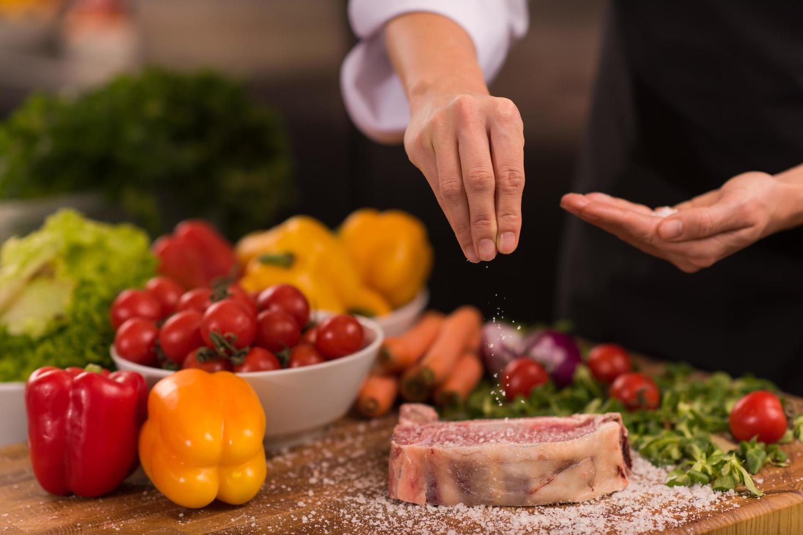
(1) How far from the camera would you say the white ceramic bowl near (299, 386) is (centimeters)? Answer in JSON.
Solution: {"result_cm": 86.8}
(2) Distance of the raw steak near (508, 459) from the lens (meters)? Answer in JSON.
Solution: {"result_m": 0.789}
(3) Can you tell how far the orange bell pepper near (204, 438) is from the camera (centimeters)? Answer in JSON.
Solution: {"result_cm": 78.3}
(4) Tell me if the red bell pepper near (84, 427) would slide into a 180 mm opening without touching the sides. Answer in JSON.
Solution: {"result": true}
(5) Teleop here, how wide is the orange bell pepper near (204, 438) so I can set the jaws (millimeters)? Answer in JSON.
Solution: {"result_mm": 80}
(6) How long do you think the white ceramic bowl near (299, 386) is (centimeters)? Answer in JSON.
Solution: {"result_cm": 17.1}
